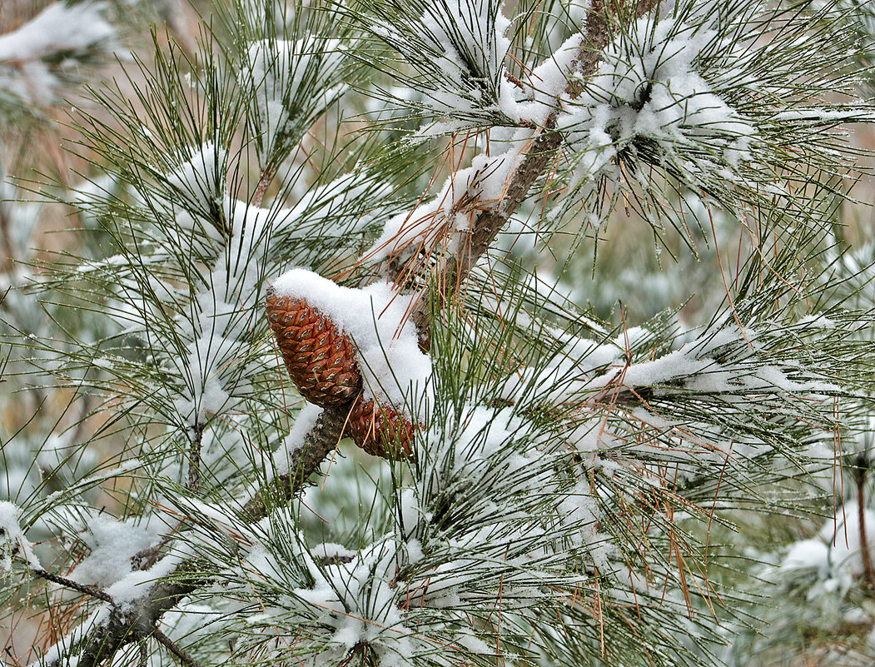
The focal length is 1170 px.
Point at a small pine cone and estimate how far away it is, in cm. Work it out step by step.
Pixel: (314, 352)
Opposite edges: (271, 289), (348, 402)
Size in the image = √((348 - 271)² + (402 - 289)²) = 137 px
Real size ≈ 7.0 cm
Distance from the camera = focal length × real size / size in the image = 1170 × 7.0 / 137 = 59.8 cm
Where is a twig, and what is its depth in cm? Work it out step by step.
Pixel: (72, 584)
Opposite edges: (33, 570), (112, 599)
Size in the image = √((112 - 33)² + (599 - 570)²) = 84 px
Real size ≈ 4.5 cm
Distance from the camera = focal length × real size / size in the image = 1170 × 4.5 / 84 = 62.7 cm
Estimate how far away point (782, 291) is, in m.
0.608
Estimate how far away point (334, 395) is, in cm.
60.9
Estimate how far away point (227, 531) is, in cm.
60.4
